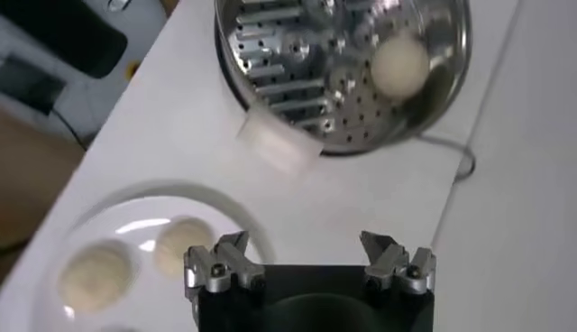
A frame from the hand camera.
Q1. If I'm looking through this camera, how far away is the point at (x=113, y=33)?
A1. 91.5 centimeters.

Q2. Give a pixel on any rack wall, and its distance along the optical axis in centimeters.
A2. The camera can't see the rack wall from here.

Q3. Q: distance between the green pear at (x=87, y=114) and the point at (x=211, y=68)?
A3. I don't see a green pear.

